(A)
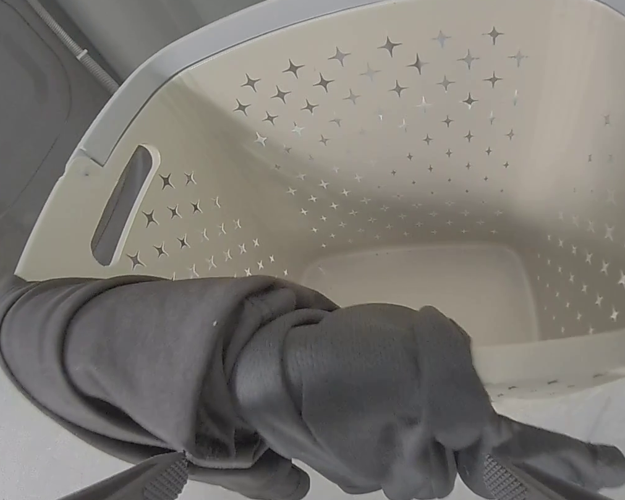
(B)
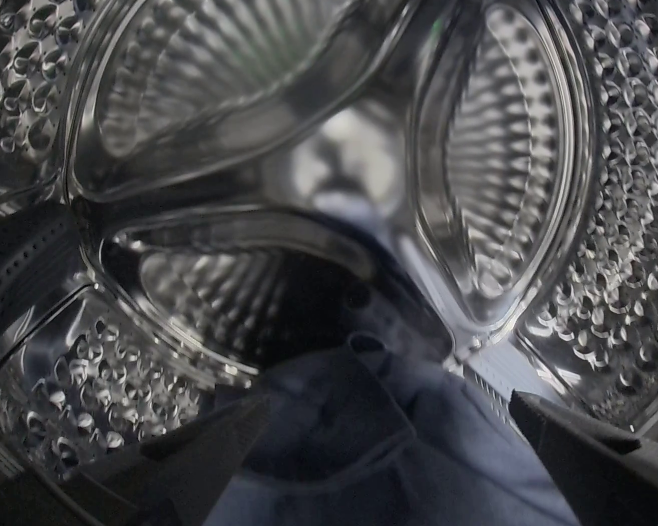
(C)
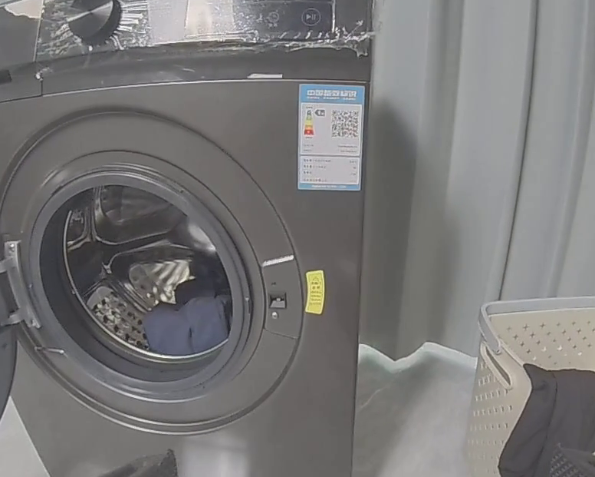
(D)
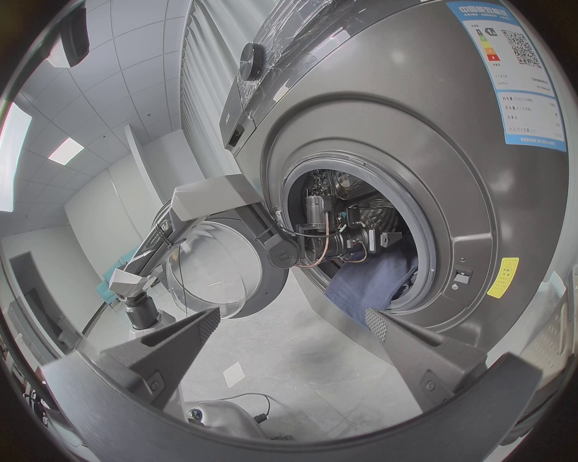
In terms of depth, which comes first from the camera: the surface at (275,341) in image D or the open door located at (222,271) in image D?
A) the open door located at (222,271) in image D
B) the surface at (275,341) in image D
A)
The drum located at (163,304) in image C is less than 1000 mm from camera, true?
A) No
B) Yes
B)
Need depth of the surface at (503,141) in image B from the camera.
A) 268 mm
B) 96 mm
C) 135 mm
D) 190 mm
D)
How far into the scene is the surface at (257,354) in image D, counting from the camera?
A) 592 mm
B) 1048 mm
A)
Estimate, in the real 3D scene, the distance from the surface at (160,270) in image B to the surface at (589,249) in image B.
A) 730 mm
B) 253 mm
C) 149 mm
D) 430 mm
D)
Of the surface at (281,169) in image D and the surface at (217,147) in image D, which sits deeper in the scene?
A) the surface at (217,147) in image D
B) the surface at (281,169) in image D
A)
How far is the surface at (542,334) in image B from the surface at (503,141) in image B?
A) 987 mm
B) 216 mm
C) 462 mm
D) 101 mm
B)
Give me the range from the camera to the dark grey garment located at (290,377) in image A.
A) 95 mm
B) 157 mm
A)
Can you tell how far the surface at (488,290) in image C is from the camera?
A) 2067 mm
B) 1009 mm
B)
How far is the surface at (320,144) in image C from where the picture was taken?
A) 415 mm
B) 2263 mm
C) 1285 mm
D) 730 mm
A)
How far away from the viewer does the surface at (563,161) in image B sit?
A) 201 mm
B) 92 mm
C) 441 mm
A)
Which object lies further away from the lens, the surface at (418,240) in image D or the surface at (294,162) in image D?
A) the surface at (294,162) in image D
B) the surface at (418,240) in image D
A)
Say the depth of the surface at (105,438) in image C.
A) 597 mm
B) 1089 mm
A)
